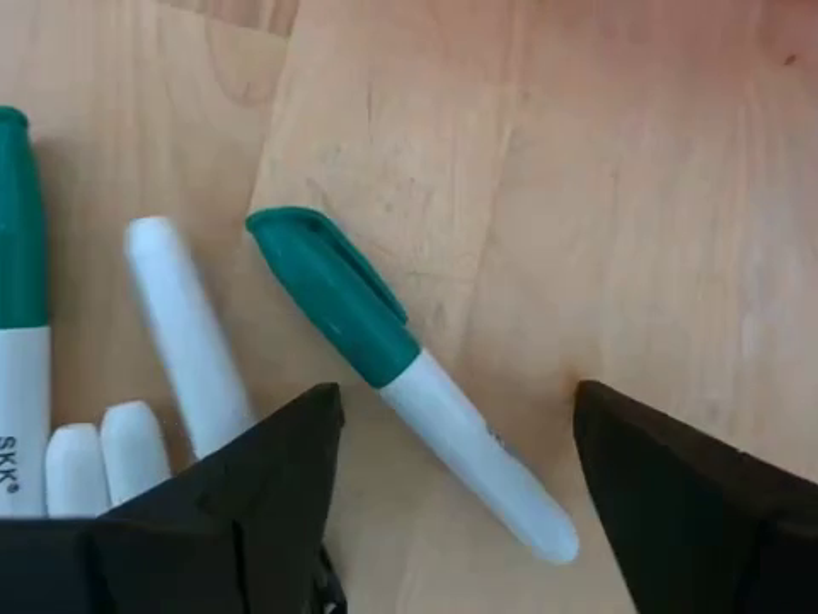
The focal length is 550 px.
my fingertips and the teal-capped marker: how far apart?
17 mm

